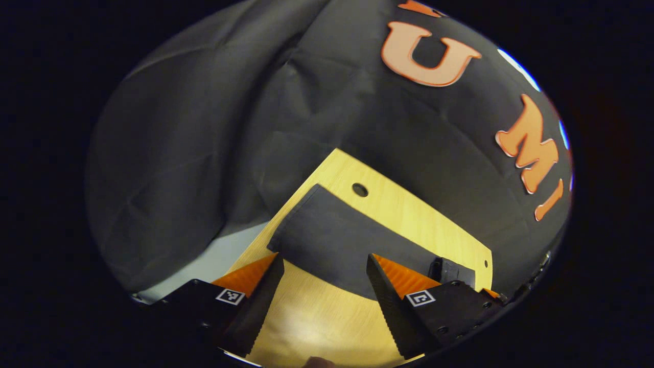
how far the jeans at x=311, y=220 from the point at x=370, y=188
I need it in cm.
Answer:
26.6cm
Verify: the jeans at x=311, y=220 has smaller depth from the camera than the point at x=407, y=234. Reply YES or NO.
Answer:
YES
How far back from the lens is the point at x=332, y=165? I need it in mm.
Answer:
562mm
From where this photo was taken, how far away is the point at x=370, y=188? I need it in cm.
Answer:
55.0cm
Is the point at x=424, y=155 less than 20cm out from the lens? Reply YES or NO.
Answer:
NO
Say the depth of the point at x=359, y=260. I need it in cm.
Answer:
34.3cm
